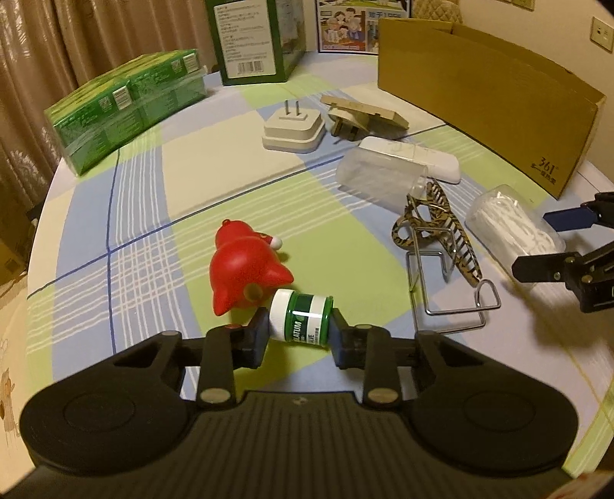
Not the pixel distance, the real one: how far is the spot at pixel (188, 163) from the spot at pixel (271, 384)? 26.4 centimeters.
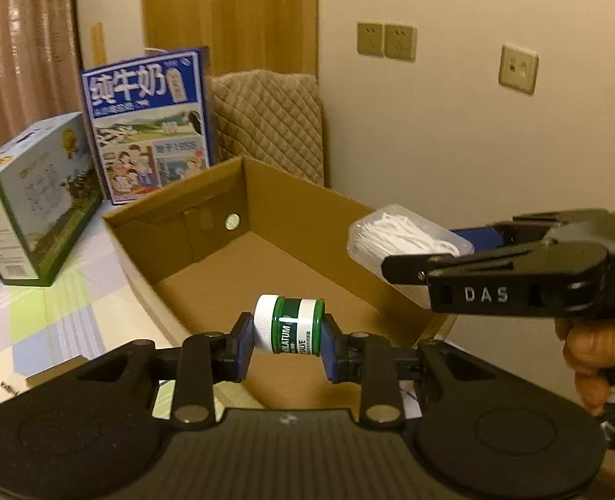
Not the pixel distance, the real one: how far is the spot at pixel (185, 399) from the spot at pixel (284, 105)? 79.3 centimeters.
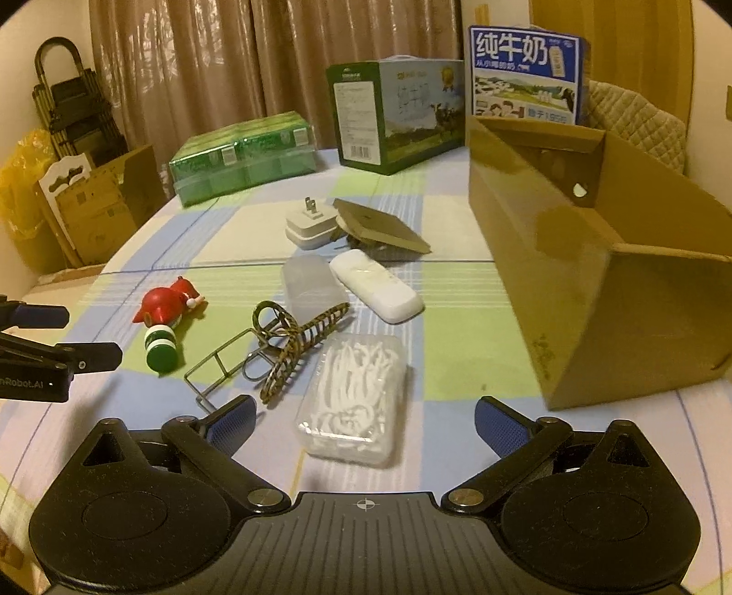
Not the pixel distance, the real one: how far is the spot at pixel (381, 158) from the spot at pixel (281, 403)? 45.3 centimeters.
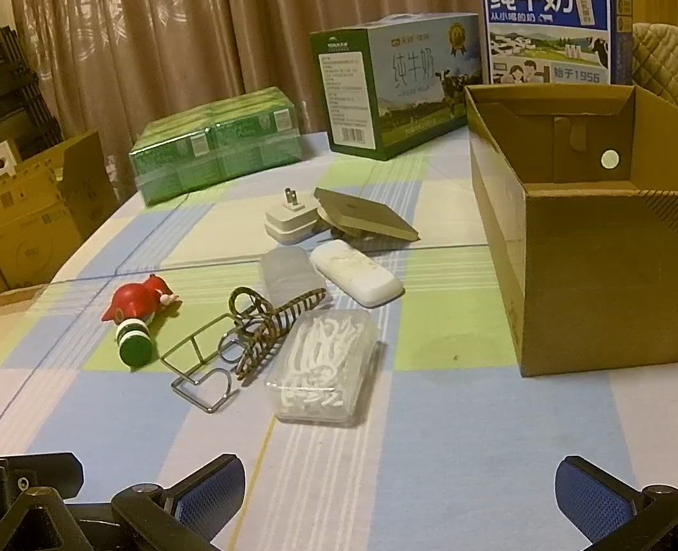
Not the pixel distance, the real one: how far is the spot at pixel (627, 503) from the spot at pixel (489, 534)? 15.6 centimeters.
